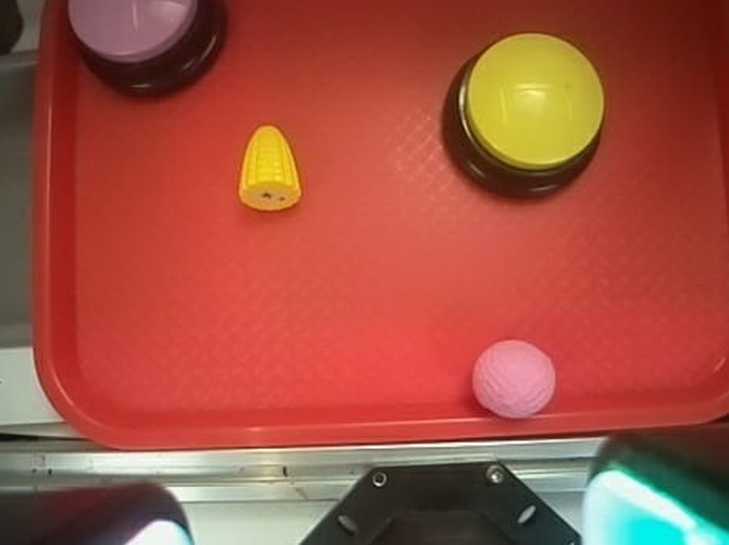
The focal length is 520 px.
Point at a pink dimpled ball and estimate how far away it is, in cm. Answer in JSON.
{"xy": [516, 378], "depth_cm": 25.4}
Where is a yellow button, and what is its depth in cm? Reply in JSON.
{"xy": [532, 111], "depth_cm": 25.2}
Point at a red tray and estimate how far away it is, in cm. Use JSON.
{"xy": [392, 372], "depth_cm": 28.0}
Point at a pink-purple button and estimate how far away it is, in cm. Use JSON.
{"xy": [143, 10], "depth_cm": 25.7}
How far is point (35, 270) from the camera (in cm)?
26.5
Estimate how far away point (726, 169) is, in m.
0.289
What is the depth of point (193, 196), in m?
0.283
